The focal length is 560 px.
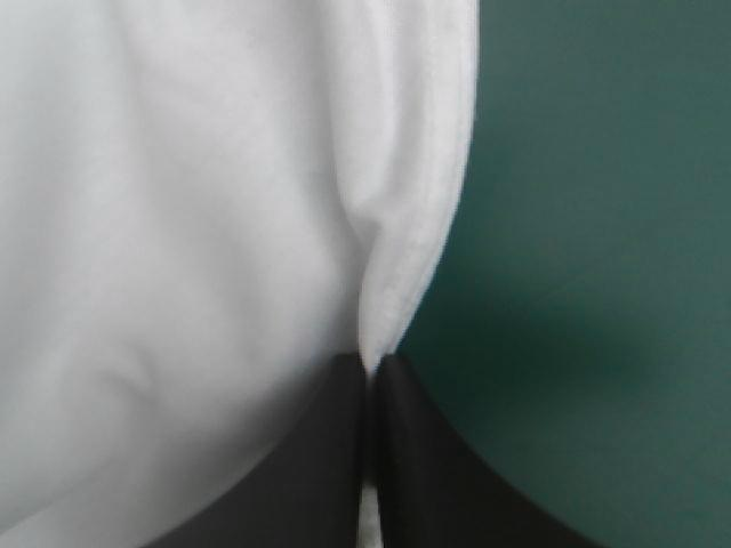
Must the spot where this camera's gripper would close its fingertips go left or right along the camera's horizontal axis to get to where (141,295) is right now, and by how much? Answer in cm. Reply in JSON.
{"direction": "left", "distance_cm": 4.7}

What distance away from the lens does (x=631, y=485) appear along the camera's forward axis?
0.118 m

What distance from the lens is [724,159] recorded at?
10.5 cm

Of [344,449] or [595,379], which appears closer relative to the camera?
[344,449]

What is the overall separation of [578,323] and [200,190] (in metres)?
0.080

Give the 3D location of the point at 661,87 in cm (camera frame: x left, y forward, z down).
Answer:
(-5.5, 10.4, -2.9)

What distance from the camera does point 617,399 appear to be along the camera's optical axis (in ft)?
0.379

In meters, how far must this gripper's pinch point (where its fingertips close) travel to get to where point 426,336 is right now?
0.019

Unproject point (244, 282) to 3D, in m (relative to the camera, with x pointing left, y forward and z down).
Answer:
(0.024, 0.114, 0.007)

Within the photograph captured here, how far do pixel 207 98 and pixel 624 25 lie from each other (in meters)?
0.079

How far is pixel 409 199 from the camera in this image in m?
0.108

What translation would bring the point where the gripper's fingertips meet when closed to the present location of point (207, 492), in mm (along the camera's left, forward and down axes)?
(35, 0, 21)

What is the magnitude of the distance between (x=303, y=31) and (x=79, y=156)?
0.168 ft

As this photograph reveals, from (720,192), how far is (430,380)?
0.066 m

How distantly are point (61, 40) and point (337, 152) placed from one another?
0.057 metres

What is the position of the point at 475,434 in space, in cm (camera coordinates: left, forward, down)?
(-2.4, 12.0, 4.0)

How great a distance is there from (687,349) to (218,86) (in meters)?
0.105

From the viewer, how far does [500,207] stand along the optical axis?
0.111 m

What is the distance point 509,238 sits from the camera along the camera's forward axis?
112 mm

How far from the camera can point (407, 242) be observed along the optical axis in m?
0.109

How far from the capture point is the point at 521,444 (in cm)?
11.9

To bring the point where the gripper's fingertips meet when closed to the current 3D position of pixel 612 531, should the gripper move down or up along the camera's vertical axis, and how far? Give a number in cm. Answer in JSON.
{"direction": "down", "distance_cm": 2.8}

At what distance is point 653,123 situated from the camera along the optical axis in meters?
0.106

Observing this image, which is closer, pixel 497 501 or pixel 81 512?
pixel 497 501
